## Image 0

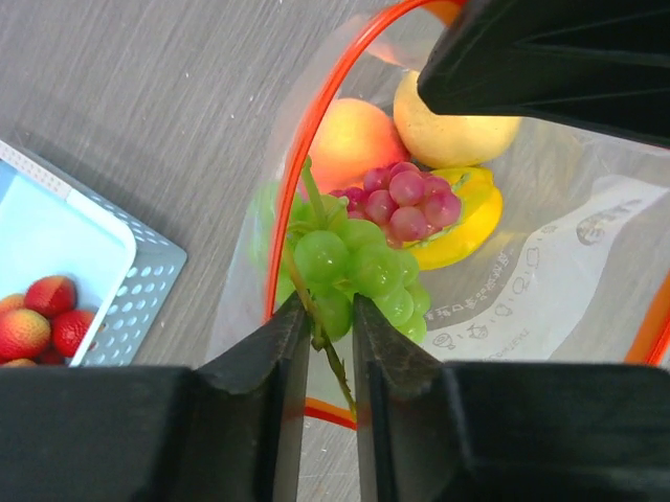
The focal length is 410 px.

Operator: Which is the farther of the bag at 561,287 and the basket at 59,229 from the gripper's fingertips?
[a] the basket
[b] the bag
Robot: a
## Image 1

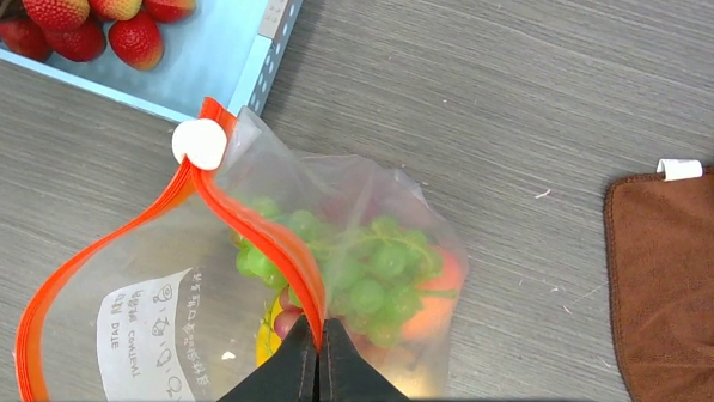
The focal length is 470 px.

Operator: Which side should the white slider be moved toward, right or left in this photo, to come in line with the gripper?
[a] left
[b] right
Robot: b
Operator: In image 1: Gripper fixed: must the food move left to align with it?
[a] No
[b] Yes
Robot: a
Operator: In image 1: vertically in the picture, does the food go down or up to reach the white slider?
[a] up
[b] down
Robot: b
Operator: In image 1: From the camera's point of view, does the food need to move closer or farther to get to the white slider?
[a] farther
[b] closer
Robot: b
